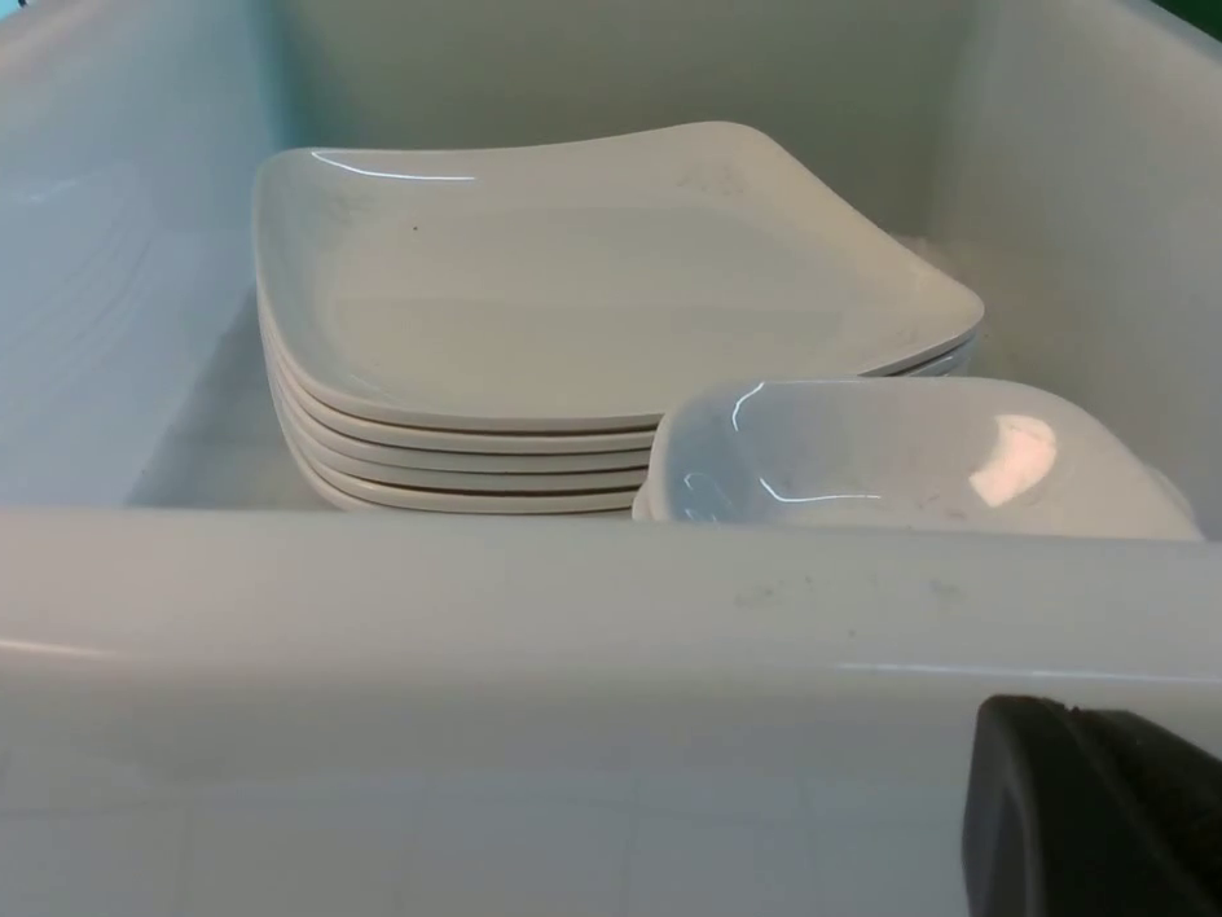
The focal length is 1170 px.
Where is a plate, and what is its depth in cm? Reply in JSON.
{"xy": [510, 289], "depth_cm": 44.3}
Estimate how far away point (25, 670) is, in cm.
13.4
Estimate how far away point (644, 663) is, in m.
0.14
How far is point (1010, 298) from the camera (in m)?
0.50
